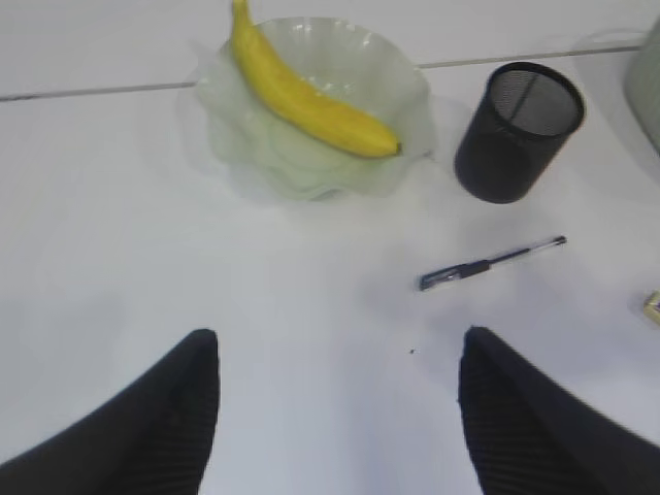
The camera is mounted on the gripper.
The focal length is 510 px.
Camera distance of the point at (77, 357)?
40 centimetres.
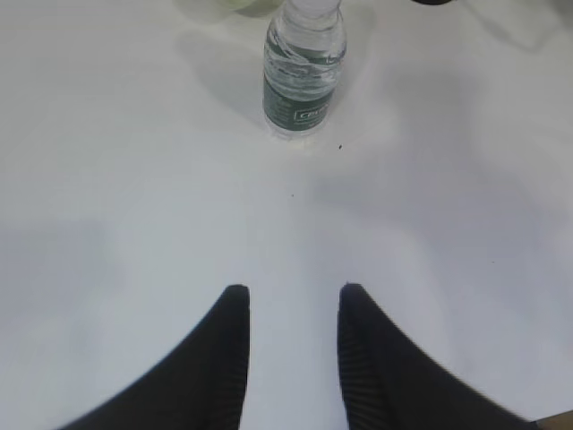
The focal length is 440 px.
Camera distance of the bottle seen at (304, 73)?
31 centimetres.
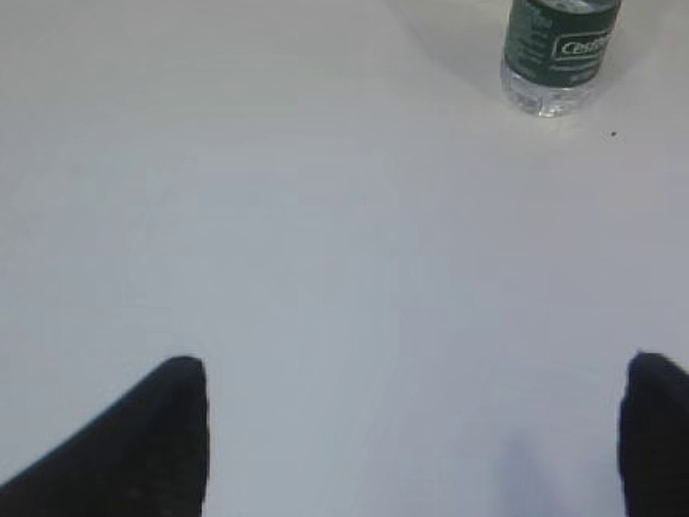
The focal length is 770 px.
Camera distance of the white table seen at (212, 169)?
45 centimetres.
